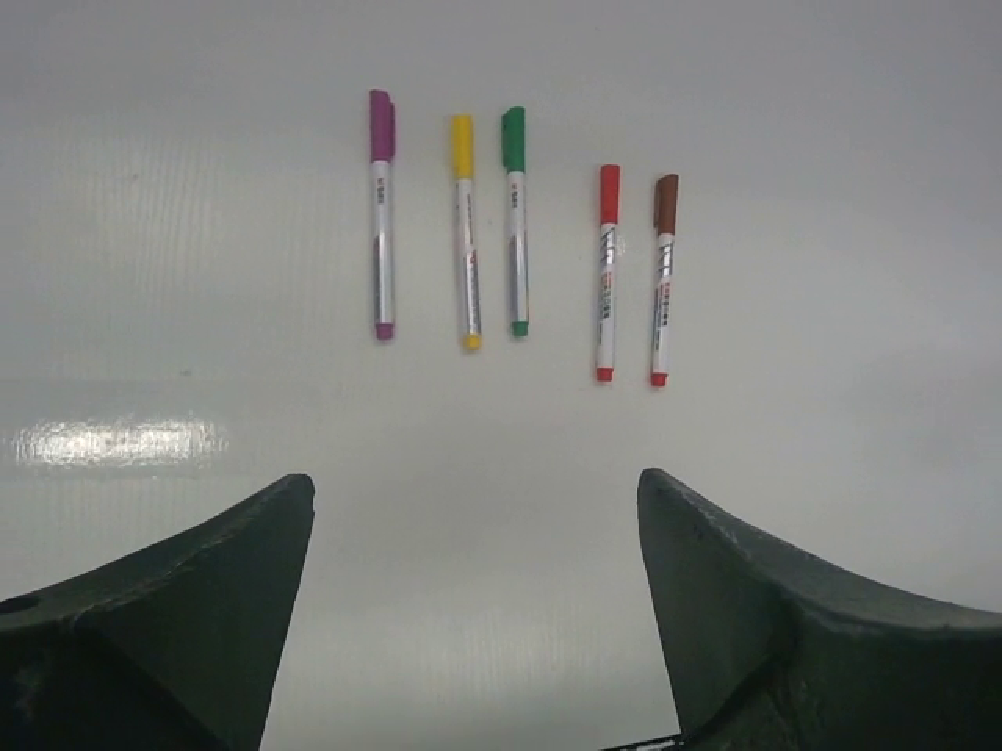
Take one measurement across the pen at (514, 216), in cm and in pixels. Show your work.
True size ≈ 14.1 cm
Opposite edges: (513, 108), (517, 337)
Apparent size = √((517 - 513)² + (337 - 108)²) = 229 px
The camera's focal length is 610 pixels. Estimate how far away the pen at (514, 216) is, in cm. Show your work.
Depth = focal length × true size / apparent size = 610 × 14.1 / 229 = 37.6 cm
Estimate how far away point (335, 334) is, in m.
0.330
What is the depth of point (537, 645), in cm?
35.0
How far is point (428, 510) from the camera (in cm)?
33.7
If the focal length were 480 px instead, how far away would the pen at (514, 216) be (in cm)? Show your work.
Depth = focal length × true size / apparent size = 480 × 14.1 / 229 = 29.6 cm
